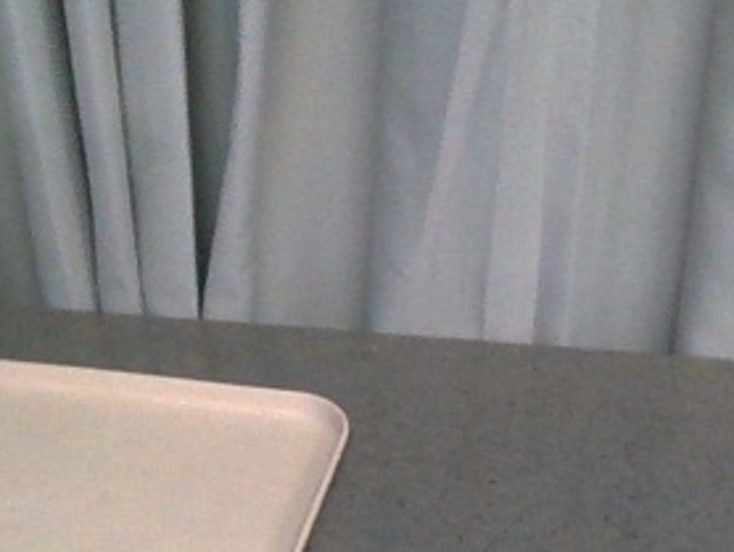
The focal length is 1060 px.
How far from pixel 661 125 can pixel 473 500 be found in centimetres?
24.5

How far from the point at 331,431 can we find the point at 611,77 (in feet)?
0.804

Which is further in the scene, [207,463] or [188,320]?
[188,320]

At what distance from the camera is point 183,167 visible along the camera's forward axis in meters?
0.653

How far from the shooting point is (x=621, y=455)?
55.0cm

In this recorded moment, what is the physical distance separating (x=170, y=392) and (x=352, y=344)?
127mm

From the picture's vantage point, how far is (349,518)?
49.9 centimetres

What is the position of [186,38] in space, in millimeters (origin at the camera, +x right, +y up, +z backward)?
(-105, 135, -630)

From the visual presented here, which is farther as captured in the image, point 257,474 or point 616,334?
point 616,334

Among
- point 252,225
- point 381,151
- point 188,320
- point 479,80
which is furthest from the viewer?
point 188,320

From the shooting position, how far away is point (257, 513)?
0.502m

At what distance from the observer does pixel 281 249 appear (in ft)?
2.215

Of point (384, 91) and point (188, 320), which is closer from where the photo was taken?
point (384, 91)

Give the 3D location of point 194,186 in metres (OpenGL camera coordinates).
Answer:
(-0.107, 0.054, -0.665)

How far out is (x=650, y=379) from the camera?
2.058ft

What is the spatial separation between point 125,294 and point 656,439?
1.161 feet

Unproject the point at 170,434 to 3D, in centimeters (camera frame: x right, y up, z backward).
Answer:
(-10.7, -8.7, -56.8)

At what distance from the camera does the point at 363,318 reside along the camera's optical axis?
0.683 m

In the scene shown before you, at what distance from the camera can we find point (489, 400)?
1.986ft

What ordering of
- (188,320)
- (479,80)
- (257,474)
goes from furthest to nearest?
(188,320) → (479,80) → (257,474)

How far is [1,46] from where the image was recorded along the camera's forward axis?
634 mm

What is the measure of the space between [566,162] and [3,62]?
33.4 centimetres

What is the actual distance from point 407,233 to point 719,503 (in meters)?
0.236
